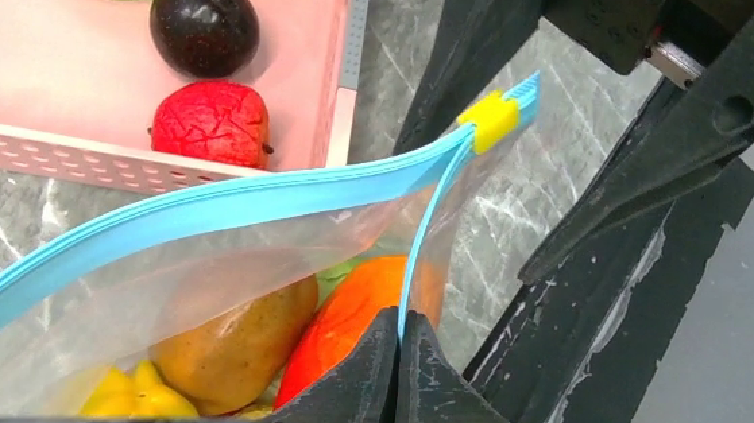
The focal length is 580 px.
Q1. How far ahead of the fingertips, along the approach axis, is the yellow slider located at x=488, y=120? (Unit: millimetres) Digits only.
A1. 38

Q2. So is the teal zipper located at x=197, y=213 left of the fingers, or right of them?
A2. left

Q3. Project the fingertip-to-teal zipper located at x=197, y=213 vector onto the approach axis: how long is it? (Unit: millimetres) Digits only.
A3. 8

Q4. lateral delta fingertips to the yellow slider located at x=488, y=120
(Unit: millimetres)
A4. 20 right

